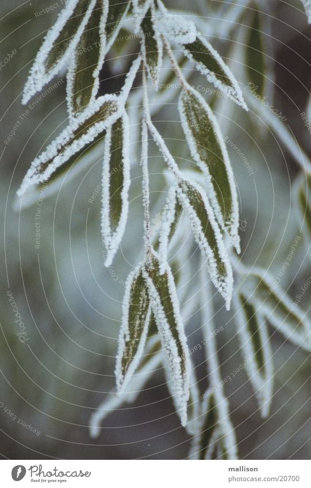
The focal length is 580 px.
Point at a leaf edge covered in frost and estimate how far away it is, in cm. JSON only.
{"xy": [204, 165], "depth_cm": 19.3}
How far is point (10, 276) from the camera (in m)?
0.19
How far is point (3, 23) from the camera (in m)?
0.19
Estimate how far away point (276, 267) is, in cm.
19.8
